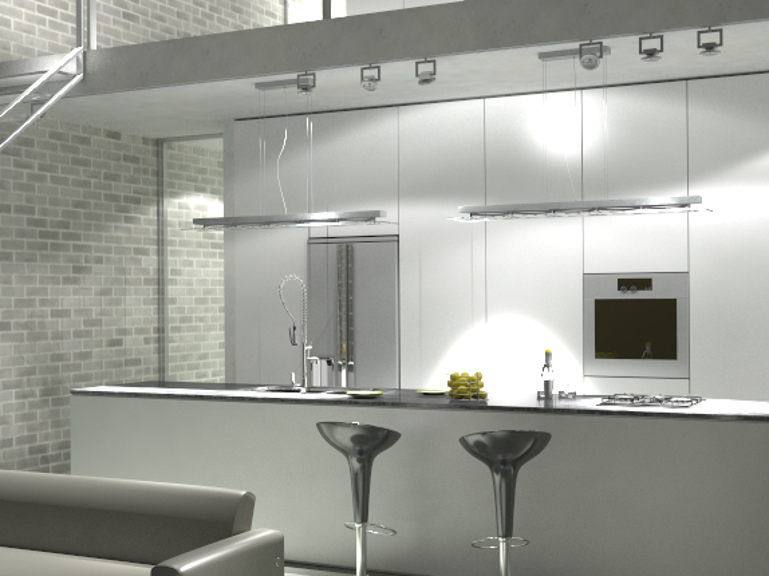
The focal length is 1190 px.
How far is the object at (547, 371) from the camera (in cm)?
690.2
